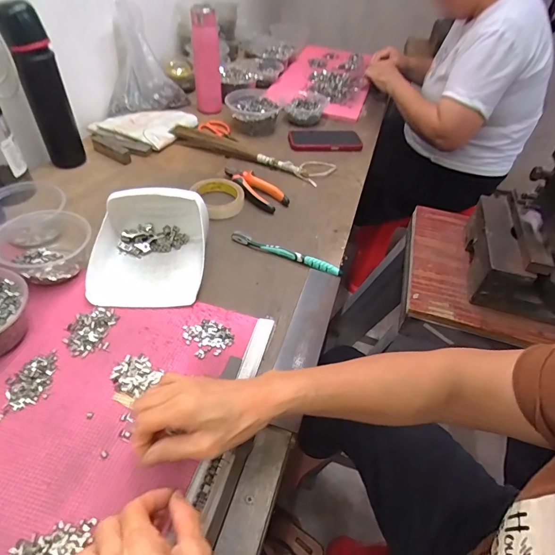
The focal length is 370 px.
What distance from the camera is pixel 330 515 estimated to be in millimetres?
955

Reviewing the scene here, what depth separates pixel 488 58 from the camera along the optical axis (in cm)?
89.4

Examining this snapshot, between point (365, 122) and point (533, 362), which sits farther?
point (365, 122)

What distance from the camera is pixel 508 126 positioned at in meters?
1.000

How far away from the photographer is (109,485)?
0.348m

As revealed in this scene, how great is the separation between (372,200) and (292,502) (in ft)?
3.572

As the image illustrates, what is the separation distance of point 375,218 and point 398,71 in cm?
44.0

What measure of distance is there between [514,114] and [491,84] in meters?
0.139

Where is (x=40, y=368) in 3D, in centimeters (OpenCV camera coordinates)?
(-26.6, 10.3, 42.0)

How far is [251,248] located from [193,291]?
0.455 ft

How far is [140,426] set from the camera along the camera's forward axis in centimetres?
31.9

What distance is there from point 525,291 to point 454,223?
22.8 cm

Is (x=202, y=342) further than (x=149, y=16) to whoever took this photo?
No

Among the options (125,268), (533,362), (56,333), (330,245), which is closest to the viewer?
(533,362)

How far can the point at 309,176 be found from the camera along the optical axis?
0.770 metres

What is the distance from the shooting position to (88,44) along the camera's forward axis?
0.795 metres

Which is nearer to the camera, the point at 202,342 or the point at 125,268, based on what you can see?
the point at 202,342

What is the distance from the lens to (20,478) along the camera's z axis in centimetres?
34.9

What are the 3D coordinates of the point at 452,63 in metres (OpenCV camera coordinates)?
(0.481, -0.588, 1.025)

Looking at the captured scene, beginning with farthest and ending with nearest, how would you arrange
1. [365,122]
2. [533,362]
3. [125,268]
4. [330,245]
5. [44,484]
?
[365,122], [330,245], [125,268], [44,484], [533,362]

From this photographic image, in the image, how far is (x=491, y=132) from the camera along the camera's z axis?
101.3cm

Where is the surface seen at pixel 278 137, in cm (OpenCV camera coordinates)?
(0.2, -33.6, 89.5)

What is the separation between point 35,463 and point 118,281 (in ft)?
0.788
